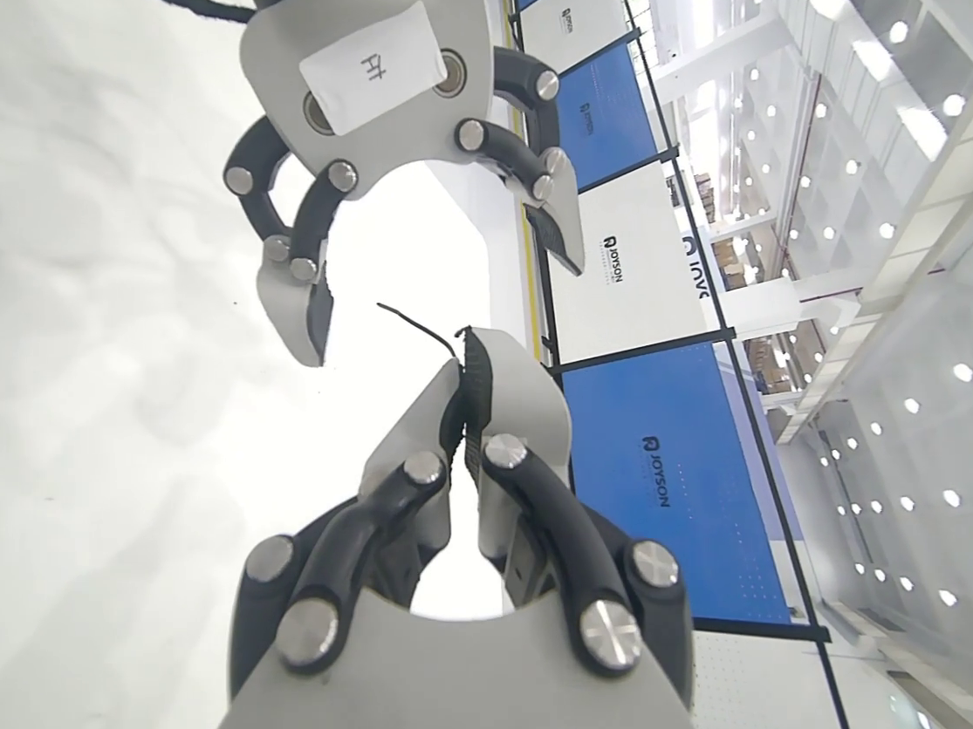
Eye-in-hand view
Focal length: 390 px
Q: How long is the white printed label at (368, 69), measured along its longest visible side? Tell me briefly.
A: Around 3.9cm, longest side.
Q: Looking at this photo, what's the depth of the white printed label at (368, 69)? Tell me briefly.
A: Depth: 11.4cm.
